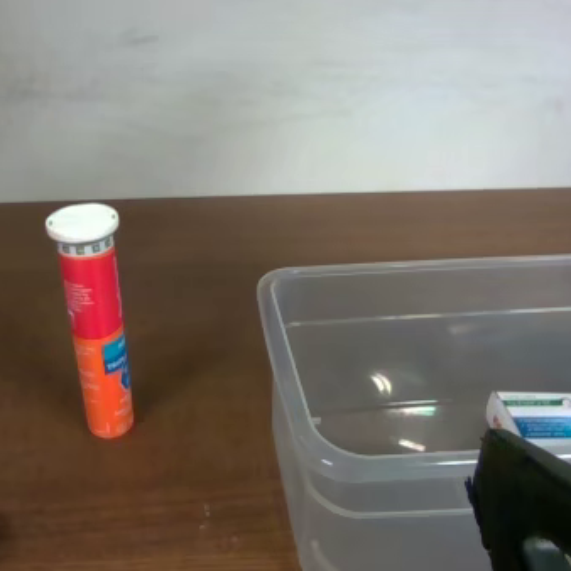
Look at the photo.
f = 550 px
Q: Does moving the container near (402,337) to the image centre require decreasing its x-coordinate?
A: Yes
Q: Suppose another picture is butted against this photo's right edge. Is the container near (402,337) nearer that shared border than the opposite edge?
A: Yes
